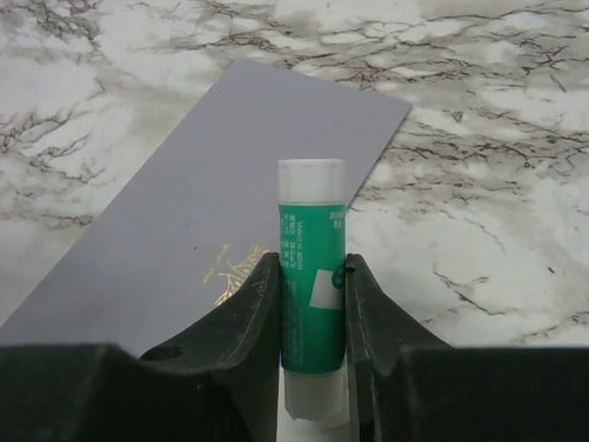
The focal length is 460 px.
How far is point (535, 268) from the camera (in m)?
0.17
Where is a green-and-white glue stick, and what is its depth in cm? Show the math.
Position in the image: (312, 183)
Edge pixels: (311, 160), (315, 420)
Apparent size = sqrt((315 - 311)^2 + (420 - 160)^2) = 260 px
Real size ≈ 7.2 cm
Depth = focal length * real size / apparent size = 460 * 7.2 / 260 = 12.7 cm
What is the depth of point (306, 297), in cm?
12.8
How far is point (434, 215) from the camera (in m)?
0.19
